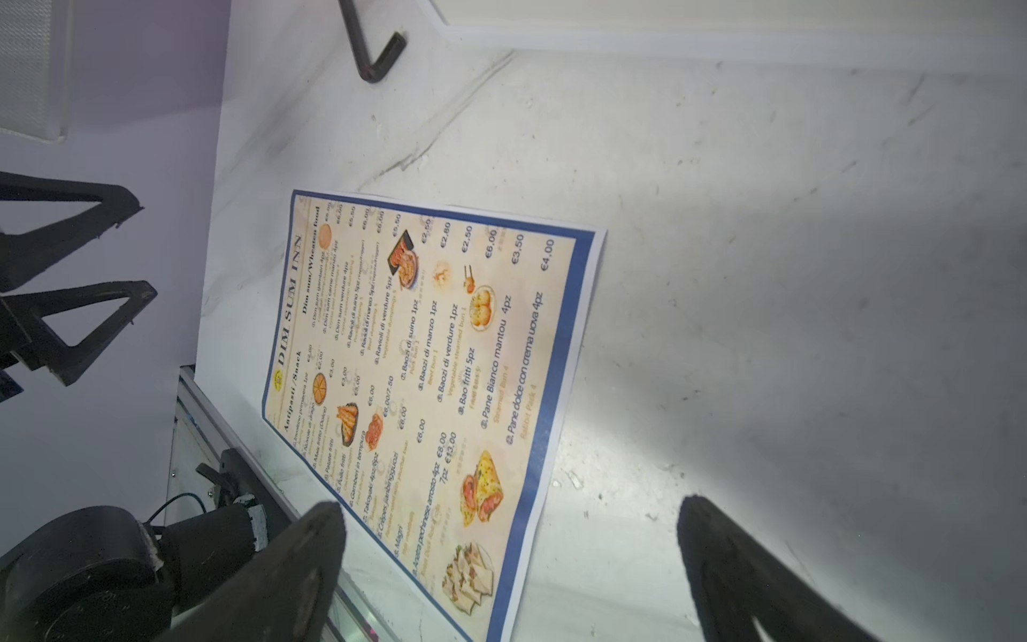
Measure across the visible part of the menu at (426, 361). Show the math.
Actual span ≈ 20.2 cm
Endpoints: (396, 563), (449, 208)
Span in pixels = sqrt((449 - 396)^2 + (563 - 208)^2) = 359 px
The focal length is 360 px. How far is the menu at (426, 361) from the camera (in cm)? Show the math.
Distance = focal length * actual span / span in pixels = 360 * 20.2 / 359 = 20.3 cm
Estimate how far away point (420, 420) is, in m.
0.21
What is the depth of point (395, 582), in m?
0.23
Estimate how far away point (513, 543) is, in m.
0.17
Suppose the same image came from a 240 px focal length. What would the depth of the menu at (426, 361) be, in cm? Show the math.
Distance = focal length * actual span / span in pixels = 240 * 20.2 / 359 = 13.5 cm
